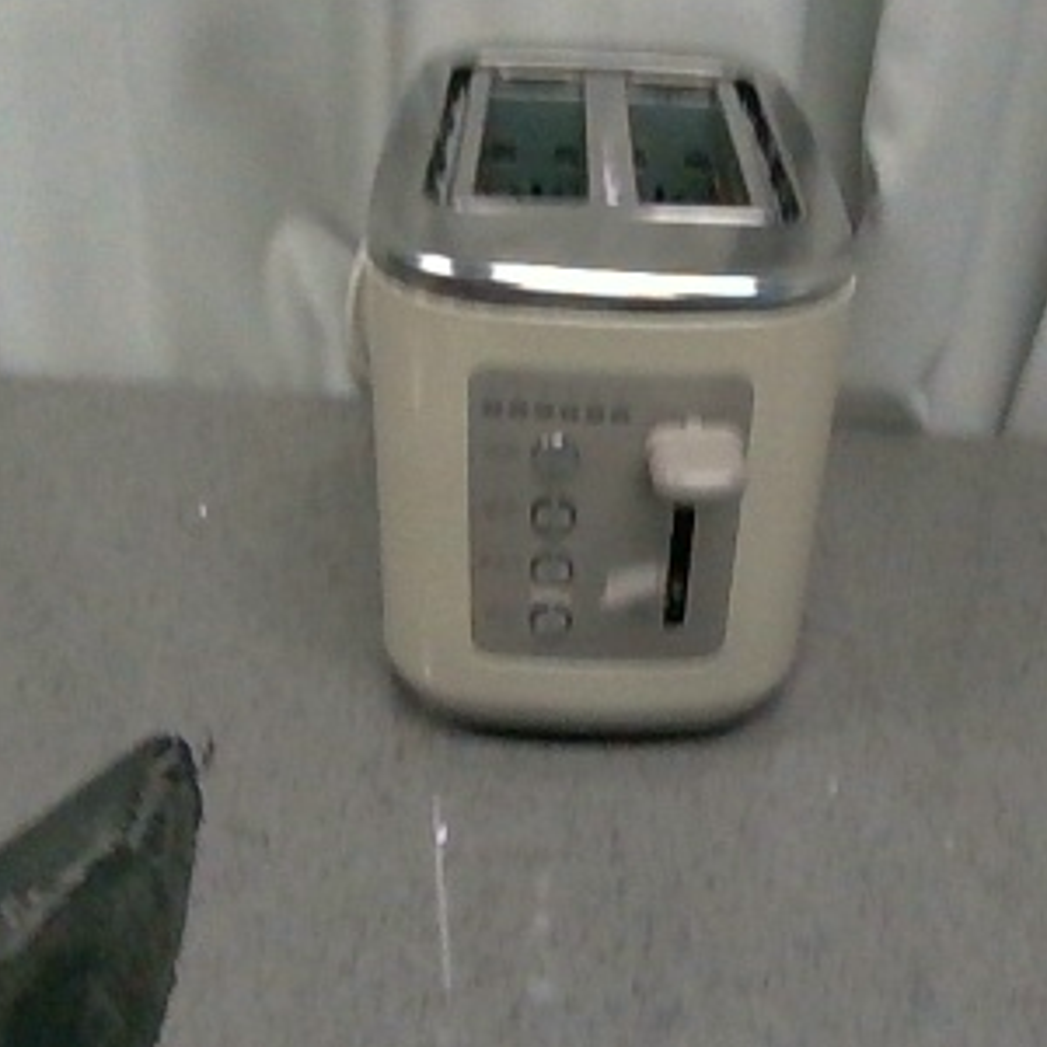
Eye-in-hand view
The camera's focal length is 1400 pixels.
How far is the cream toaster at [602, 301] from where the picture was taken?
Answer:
39.6 cm.
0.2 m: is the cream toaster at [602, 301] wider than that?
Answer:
No.
